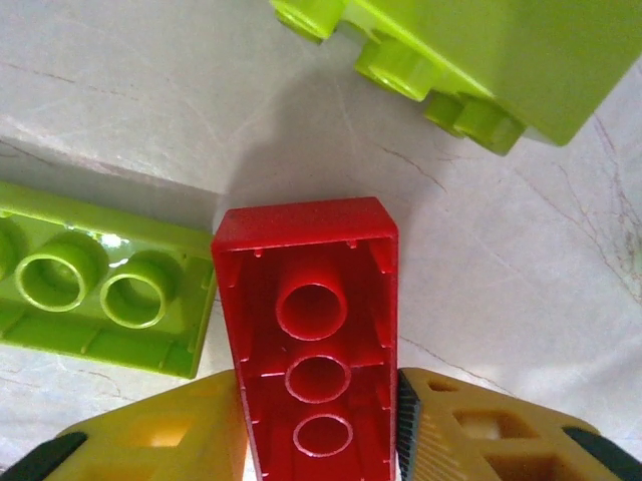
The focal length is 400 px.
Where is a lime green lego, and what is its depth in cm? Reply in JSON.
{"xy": [103, 285], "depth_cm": 7.8}
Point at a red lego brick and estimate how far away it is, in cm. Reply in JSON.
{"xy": [306, 271], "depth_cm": 7.2}
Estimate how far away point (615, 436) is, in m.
0.123
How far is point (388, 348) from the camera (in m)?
0.077
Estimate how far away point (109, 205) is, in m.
0.084
